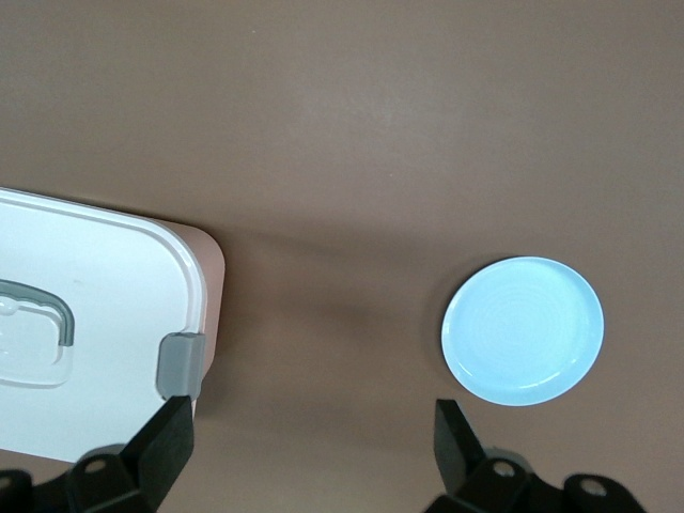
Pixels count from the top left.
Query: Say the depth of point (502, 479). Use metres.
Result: 0.100 metres
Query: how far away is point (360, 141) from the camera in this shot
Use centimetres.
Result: 45.9 centimetres
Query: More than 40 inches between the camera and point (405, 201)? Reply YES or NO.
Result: NO
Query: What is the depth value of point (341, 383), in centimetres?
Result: 52.2 centimetres
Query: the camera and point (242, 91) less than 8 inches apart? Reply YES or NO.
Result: NO
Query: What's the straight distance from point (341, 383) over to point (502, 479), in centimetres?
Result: 43.6 centimetres
